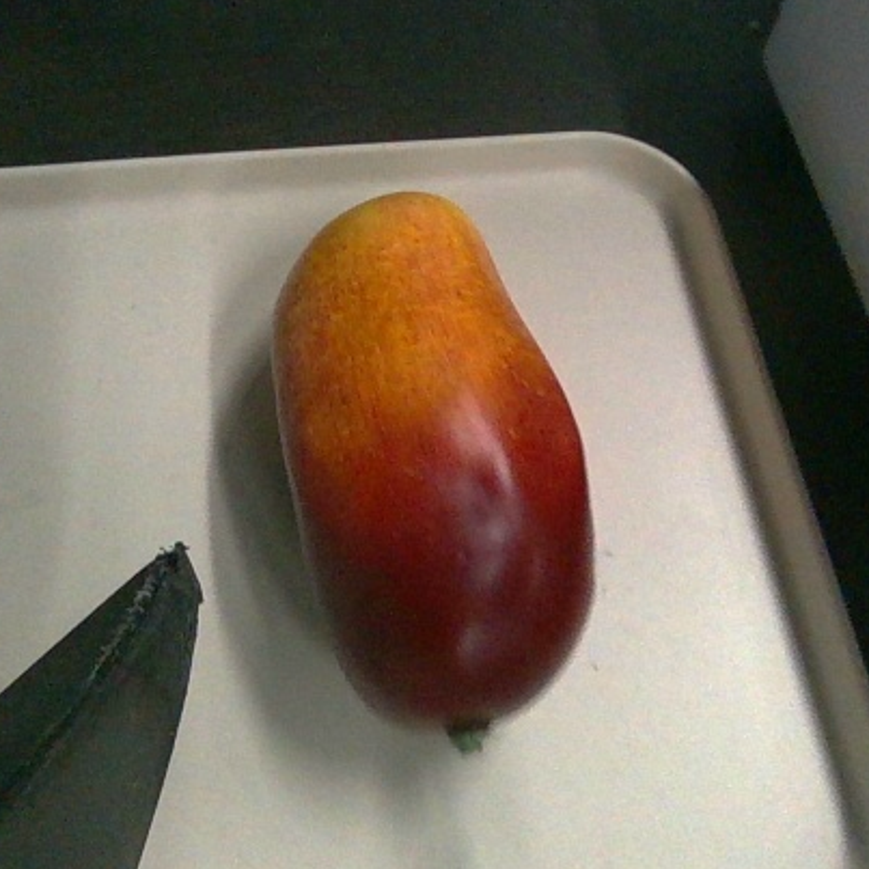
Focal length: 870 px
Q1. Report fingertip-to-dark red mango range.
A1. ~57 mm.

